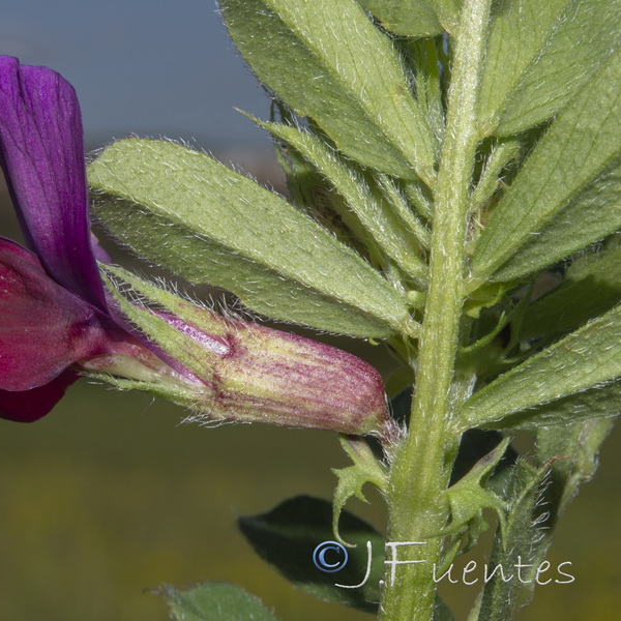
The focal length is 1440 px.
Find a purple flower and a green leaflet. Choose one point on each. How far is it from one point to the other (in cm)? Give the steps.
Purple flower: pixel (70, 305), depth ≈ 6.4 cm
Green leaflet: pixel (240, 238), depth ≈ 6.3 cm
Gap across the image ≈ 0.8 cm
Depth gap = 6.4 - 6.3 = 0.1 cm
Straight-line distance = √(gap across the image² + depth gap²) = √(0.8² + 0.1²) = 0.8 cm
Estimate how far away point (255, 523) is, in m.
0.08
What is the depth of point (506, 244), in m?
0.06
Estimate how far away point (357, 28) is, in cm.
6.2
